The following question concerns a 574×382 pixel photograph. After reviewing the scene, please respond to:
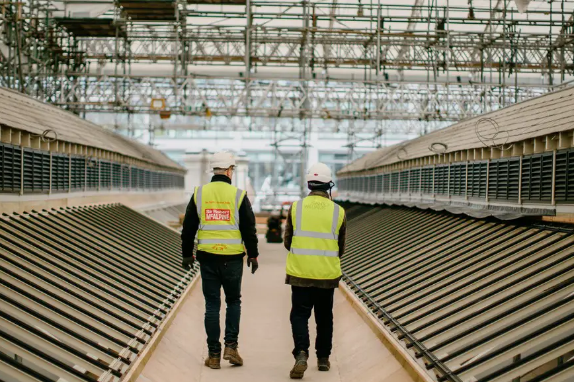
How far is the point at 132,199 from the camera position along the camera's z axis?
23345 mm

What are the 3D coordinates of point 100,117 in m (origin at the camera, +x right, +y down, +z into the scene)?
(-12.68, -5.01, 49.95)

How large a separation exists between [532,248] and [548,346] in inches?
120

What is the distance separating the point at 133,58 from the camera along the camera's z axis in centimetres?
3227

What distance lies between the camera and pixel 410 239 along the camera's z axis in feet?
42.6

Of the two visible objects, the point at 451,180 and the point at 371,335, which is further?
the point at 451,180

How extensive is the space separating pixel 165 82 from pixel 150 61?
6344mm

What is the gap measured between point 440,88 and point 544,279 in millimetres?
29293

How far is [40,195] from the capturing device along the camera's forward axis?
11.7 m

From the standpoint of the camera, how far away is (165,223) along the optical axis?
992 inches

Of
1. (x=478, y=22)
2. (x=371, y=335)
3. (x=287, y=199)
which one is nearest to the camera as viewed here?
(x=371, y=335)

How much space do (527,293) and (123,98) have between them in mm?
23148

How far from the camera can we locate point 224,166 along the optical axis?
734 cm

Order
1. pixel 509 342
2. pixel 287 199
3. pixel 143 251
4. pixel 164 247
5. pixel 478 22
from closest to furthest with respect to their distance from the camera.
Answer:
pixel 509 342, pixel 143 251, pixel 164 247, pixel 478 22, pixel 287 199

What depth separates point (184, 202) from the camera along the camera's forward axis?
3862cm

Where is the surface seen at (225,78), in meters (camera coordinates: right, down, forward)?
(-2.26, -4.17, 27.25)

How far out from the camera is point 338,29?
26.0 m

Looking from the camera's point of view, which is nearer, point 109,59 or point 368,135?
point 109,59

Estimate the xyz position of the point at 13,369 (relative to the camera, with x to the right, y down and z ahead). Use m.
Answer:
(-1.77, 1.16, 4.75)

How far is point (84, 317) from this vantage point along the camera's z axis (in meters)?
6.81

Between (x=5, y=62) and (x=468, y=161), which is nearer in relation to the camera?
(x=468, y=161)

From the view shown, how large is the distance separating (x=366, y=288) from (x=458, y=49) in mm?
22922

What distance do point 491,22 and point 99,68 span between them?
1696 centimetres
